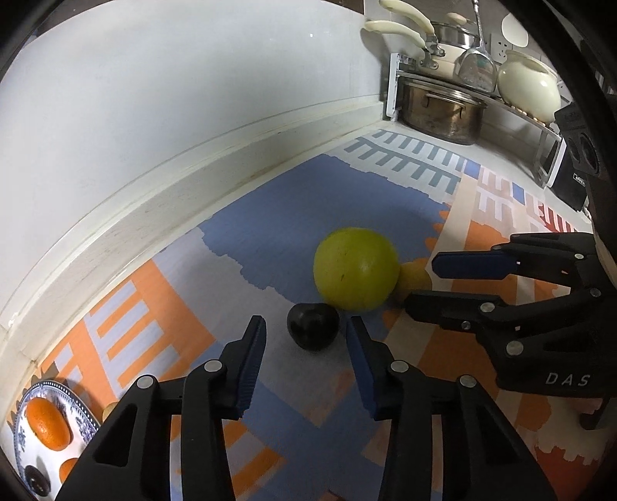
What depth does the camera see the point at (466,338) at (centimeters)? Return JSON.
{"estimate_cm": 12.2}

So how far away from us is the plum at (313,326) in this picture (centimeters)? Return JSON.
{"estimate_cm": 11.7}

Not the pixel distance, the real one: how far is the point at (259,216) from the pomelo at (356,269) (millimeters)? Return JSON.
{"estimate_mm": 123}

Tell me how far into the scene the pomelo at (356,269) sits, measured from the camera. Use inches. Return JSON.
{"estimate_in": 4.5}

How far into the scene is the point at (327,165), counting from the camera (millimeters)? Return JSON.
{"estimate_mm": 275}

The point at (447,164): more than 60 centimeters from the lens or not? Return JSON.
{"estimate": false}

